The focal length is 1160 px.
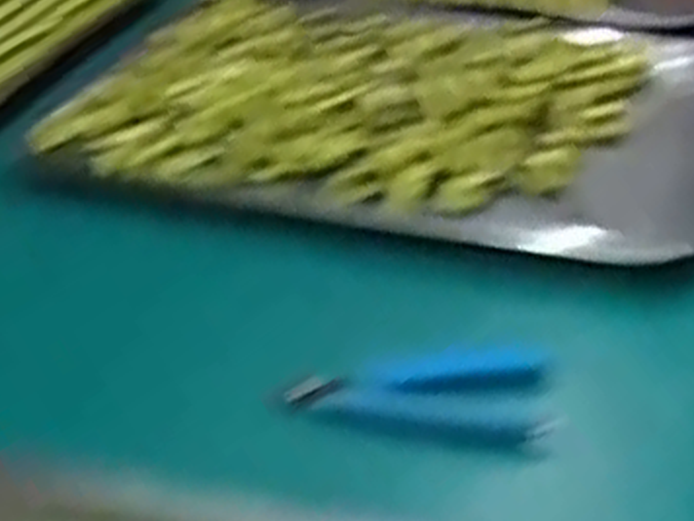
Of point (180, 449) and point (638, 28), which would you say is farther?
point (638, 28)

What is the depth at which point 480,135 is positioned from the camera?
698mm

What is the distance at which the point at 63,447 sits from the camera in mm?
501

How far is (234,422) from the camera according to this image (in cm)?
50.3

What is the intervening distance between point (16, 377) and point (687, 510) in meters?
0.29

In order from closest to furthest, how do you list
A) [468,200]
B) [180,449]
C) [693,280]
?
[180,449] → [693,280] → [468,200]

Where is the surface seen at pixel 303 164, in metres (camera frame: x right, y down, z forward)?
(-0.024, -0.053, 0.642)

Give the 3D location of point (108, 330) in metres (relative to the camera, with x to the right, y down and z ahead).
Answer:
(-0.109, 0.032, 0.537)

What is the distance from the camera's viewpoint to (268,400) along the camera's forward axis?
51.0 cm

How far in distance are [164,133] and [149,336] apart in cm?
17.6

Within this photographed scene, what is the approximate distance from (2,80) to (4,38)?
48 millimetres

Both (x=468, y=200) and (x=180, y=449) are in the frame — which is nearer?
(x=180, y=449)

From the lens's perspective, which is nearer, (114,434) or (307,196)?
(114,434)

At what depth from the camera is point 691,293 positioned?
56.2cm

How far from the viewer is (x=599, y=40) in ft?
2.69

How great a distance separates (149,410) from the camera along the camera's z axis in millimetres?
512

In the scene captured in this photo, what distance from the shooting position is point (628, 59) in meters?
0.79

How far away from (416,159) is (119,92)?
18.2 centimetres

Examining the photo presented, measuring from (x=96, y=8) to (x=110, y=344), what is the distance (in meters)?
0.38

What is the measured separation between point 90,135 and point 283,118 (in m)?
0.11

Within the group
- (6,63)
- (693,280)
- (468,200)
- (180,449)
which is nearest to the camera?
(180,449)

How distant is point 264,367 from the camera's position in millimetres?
522

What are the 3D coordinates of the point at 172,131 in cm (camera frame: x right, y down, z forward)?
(-9.9, -7.3, 66.3)
